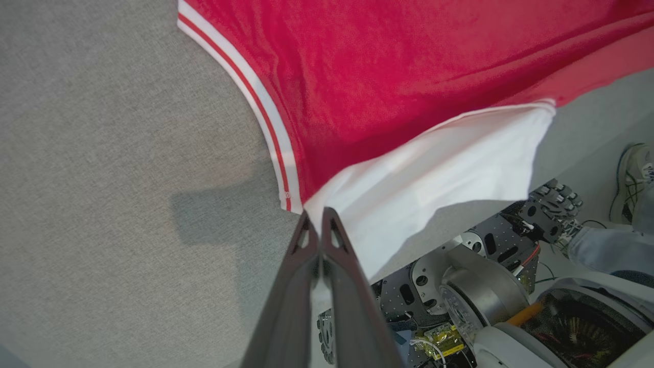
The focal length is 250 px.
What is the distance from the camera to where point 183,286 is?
213 millimetres

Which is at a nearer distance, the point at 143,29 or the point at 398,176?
the point at 398,176

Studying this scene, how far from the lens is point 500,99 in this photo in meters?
0.214

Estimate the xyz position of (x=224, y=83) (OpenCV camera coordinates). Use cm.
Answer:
(-7.2, -6.8, 17.7)

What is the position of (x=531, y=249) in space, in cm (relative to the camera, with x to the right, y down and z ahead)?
(52.3, 17.9, 62.0)

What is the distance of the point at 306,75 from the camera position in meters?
0.182

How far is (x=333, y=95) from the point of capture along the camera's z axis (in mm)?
191

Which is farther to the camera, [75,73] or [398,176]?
[75,73]

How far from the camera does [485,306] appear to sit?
16.67 inches

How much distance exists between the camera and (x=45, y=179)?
0.171 metres

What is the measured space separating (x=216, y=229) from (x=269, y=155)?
2.98 inches

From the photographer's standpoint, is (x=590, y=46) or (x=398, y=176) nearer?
(x=398, y=176)

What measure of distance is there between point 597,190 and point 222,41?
106.0 cm

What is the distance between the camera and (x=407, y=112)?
0.206m

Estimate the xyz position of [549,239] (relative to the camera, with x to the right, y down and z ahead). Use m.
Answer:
(0.536, 0.145, 0.582)

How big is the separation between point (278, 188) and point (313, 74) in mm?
92

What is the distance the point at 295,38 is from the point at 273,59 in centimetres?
2.1

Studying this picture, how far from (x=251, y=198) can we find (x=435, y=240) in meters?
0.197

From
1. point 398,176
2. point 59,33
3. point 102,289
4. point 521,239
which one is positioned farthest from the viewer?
point 521,239

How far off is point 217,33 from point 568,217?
0.765 m

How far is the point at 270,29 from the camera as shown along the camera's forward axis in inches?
6.74

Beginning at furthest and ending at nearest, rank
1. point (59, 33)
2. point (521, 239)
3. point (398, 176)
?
point (521, 239) > point (59, 33) > point (398, 176)

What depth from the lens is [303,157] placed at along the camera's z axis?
0.198 meters
